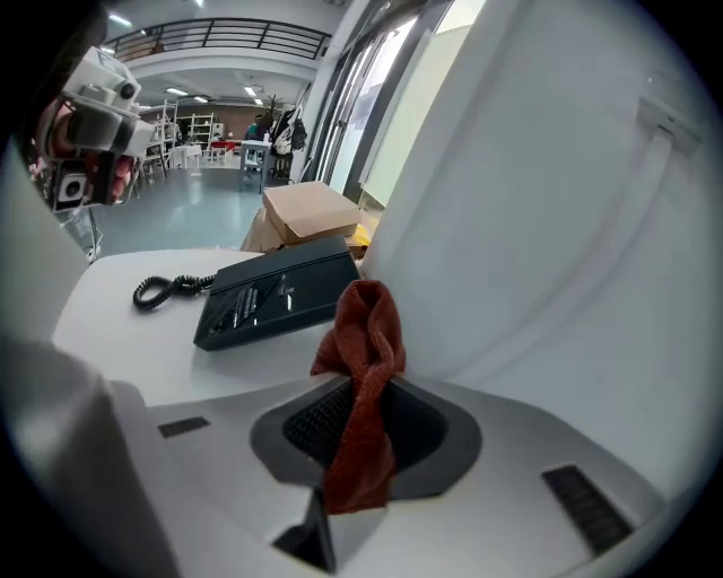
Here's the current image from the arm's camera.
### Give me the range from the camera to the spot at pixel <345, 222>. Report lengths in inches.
approx. 14.7 inches

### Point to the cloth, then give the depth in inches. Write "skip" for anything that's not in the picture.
<363, 349>, 4.2 inches

